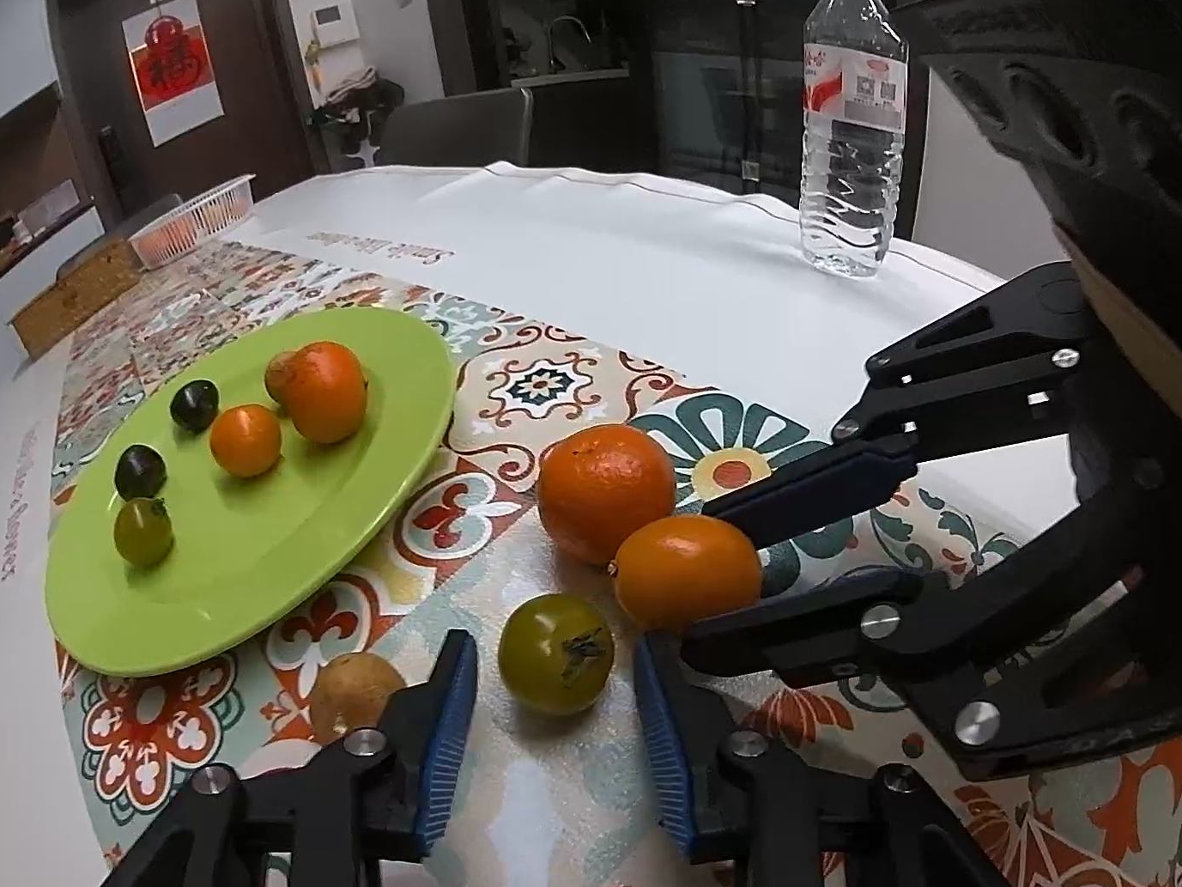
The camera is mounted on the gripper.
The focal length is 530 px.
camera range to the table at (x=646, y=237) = 338 mm
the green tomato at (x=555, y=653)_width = 27 mm
